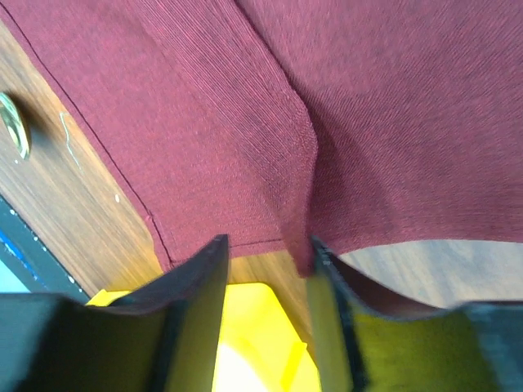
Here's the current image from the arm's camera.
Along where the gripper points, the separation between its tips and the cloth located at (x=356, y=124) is 3.4 cm.
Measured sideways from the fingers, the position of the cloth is 4.0 cm right.
